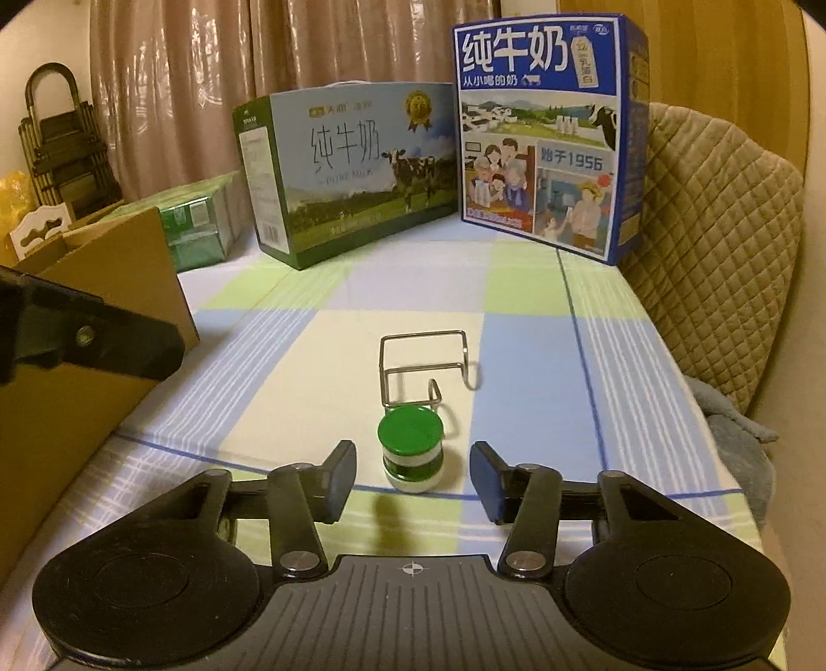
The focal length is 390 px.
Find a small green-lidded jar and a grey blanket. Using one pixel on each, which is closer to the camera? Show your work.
Small green-lidded jar: at (411, 432), depth ≈ 17.4 cm
Grey blanket: at (738, 436), depth ≈ 42.2 cm
Compare the depths: 17.4 < 42.2
Closer: small green-lidded jar
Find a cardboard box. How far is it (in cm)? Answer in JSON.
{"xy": [552, 94], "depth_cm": 32.1}
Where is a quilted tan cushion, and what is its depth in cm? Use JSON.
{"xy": [710, 269], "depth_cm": 44.2}
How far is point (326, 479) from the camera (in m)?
0.095
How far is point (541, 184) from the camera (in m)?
0.393
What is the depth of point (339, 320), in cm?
32.1
